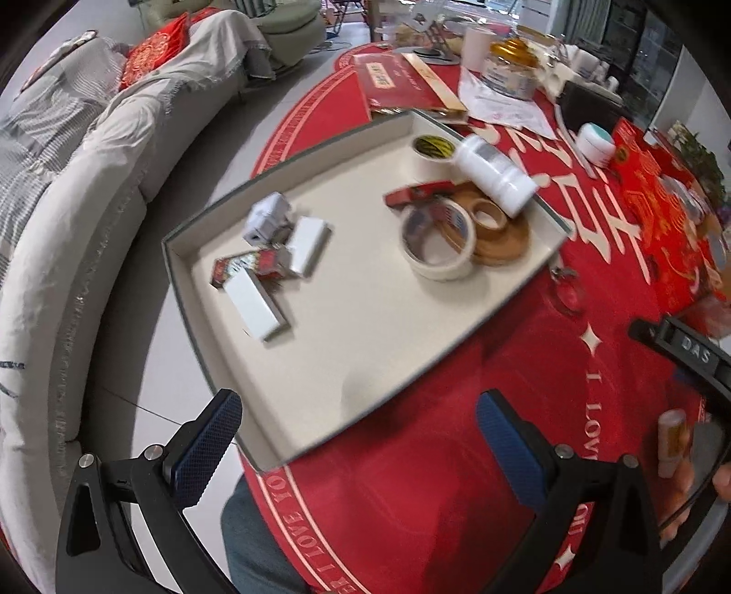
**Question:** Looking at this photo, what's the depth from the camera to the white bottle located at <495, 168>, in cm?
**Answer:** around 17.5 centimetres

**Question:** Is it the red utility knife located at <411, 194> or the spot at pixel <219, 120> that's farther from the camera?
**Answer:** the spot at pixel <219, 120>

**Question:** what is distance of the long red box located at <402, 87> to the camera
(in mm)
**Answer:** around 284 millimetres

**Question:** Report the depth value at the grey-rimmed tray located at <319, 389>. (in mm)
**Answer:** around 176 millimetres

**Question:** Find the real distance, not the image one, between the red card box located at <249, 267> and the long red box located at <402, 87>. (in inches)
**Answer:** around 12.5 inches

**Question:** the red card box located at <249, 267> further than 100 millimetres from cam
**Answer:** yes

